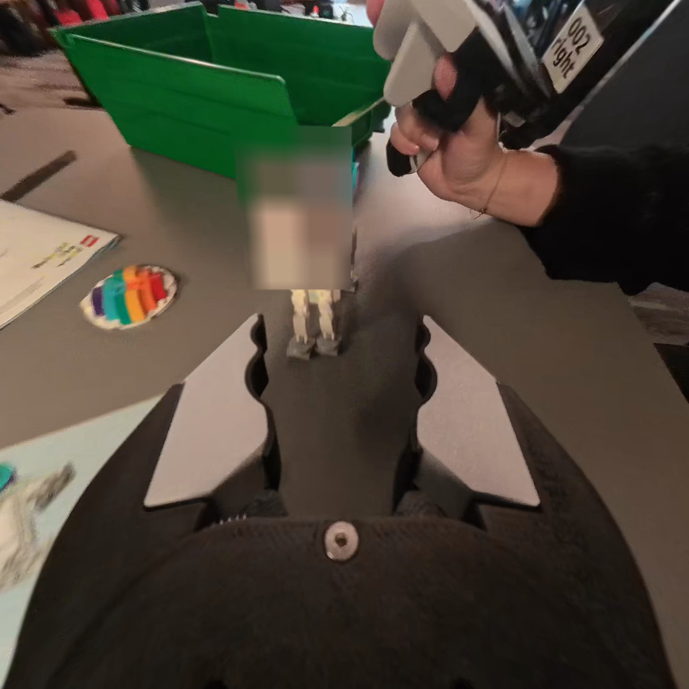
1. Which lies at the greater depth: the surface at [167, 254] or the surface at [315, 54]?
surface at [315, 54]
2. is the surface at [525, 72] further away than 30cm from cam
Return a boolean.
false
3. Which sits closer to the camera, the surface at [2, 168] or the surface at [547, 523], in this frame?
surface at [547, 523]
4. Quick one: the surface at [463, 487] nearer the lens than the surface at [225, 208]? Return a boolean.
true
